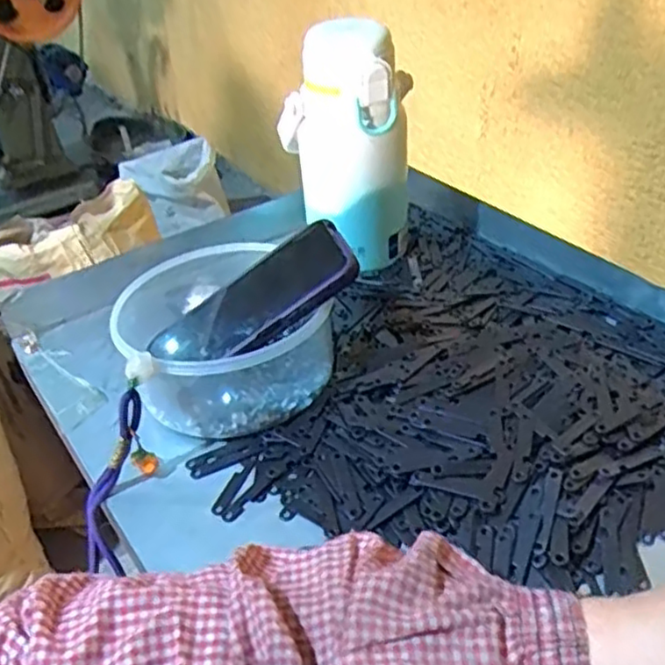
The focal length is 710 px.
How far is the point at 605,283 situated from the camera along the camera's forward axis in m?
0.557

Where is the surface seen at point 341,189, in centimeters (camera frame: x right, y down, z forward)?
(0.8, -12.0, 59.2)

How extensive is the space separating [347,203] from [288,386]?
187 mm

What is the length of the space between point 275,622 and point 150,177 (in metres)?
2.057

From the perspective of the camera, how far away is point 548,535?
373 millimetres

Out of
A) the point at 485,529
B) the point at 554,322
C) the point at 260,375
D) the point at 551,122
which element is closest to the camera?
the point at 485,529

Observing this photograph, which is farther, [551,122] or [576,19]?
[551,122]

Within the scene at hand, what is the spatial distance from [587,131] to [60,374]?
1186 millimetres

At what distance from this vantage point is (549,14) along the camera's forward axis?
1.362 metres

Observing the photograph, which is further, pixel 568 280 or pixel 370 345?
pixel 568 280

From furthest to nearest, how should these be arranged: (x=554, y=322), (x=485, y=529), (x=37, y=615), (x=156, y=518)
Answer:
(x=554, y=322) → (x=156, y=518) → (x=485, y=529) → (x=37, y=615)

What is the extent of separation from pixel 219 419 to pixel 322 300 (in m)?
0.102

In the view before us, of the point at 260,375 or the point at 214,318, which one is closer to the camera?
the point at 260,375

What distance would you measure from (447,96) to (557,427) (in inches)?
55.07

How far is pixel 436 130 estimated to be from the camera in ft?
5.717

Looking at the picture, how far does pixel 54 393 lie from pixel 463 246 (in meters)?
0.369

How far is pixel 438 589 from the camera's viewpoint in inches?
10.96

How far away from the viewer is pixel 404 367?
0.486m

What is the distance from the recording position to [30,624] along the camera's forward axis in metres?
0.275

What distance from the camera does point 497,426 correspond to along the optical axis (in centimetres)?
42.8

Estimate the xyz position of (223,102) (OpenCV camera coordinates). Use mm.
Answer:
(-432, -910, 2789)

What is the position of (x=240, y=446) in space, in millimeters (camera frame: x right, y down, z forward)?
(-59, 74, 457)

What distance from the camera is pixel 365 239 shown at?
0.601 meters
